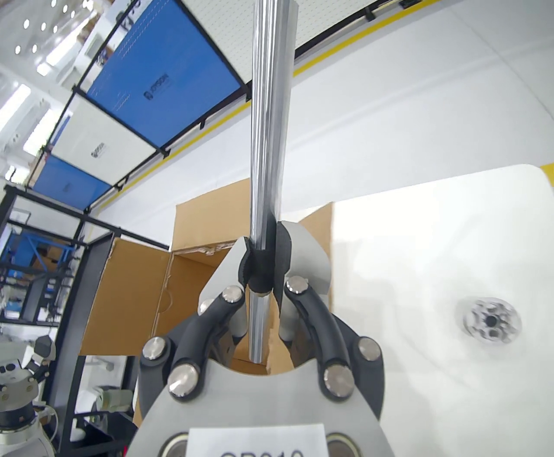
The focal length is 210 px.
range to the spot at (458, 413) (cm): 26.3
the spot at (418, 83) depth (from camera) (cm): 113.1
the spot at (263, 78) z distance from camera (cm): 9.1
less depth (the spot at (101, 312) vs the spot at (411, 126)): spot at (101, 312)
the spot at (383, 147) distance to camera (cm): 112.0
